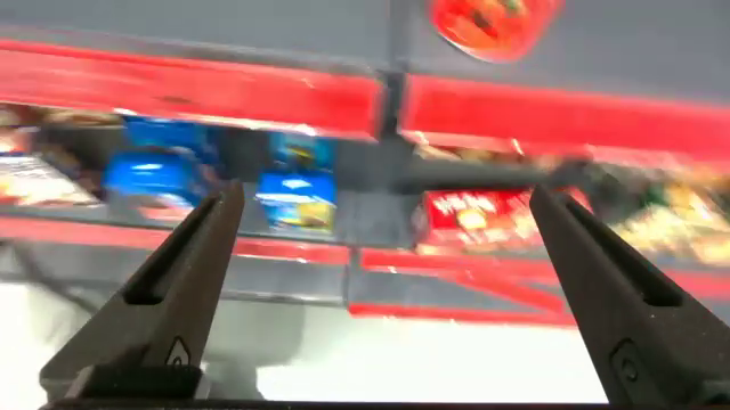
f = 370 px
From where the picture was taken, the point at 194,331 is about 8.7 cm away.
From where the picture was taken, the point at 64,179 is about 50.3 cm away.
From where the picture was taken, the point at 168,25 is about 22.1 cm away.
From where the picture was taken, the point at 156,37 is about 21.7 cm away.
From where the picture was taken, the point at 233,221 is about 11.6 cm away.
